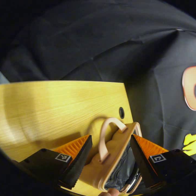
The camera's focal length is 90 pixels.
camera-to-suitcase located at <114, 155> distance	4.3 in
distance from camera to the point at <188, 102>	9.4 in
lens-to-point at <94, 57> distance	16.5 in
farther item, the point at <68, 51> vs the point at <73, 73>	The point at <73, 73>
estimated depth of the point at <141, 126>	15.1 in
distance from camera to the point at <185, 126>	9.8 in
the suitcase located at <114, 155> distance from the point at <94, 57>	18.5 in
